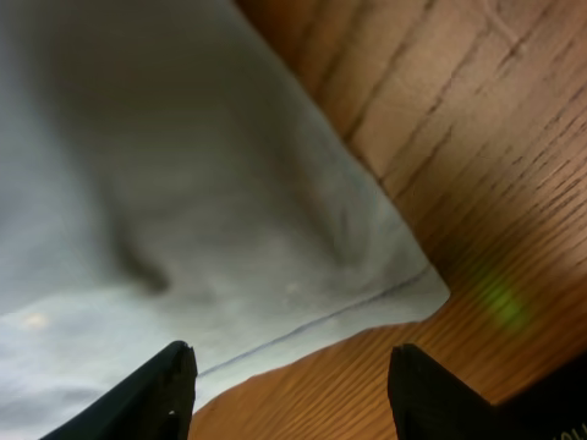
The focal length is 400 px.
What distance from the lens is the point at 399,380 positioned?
89mm

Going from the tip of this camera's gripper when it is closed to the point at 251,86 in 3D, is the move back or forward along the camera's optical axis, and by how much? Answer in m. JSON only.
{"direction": "back", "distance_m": 0.017}

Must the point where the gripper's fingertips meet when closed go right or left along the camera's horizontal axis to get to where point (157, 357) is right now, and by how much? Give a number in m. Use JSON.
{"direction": "left", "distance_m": 0.027}

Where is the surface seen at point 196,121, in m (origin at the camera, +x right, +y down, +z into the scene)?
(-0.020, -0.020, 0.081)

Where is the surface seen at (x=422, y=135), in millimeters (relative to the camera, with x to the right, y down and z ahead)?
(29, -19, 88)

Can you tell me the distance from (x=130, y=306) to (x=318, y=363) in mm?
68

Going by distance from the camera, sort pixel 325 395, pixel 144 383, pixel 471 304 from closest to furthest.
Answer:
1. pixel 144 383
2. pixel 471 304
3. pixel 325 395

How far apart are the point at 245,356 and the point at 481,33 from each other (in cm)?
11.3

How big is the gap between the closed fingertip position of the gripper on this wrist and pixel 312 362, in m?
0.048

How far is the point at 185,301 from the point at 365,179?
62 millimetres

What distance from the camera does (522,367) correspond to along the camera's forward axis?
0.511 feet

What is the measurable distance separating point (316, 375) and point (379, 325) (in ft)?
0.112

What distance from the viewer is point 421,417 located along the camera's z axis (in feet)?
0.250

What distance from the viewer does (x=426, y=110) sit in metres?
0.084

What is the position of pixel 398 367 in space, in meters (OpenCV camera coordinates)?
(0.024, 0.034, 0.091)

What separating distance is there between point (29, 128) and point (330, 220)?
69 millimetres

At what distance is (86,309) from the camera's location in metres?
0.112

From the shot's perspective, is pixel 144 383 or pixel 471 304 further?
pixel 471 304

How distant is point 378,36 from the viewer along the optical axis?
0.074 meters

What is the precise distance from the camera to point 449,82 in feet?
0.265

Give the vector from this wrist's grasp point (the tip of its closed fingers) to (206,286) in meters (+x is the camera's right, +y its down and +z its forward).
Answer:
(-0.024, -0.016, 0.016)

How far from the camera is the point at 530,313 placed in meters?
0.134

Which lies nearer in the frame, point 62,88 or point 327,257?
point 62,88

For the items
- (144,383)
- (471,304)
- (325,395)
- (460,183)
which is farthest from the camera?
(325,395)

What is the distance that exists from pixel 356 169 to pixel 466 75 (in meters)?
0.030

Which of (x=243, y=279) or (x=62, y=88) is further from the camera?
(x=243, y=279)

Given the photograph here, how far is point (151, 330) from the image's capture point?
0.120 metres
